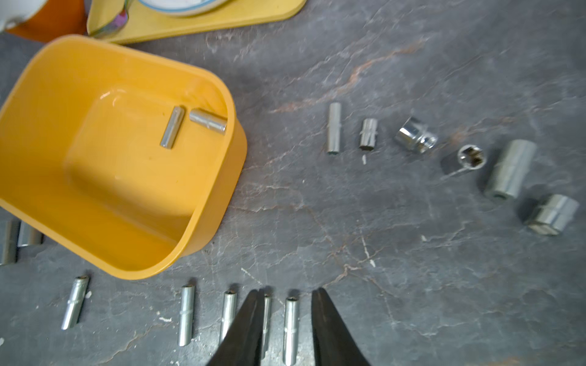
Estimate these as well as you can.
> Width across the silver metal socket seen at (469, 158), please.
0.018 metres.
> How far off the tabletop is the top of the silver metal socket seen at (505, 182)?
0.018 metres.
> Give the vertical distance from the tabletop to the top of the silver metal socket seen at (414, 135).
0.023 metres.
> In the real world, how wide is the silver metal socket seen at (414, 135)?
0.029 metres.
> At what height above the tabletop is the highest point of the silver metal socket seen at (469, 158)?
0.024 metres.
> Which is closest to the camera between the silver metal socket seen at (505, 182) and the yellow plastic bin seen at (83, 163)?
The silver metal socket.
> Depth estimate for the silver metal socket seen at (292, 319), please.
0.179 metres.
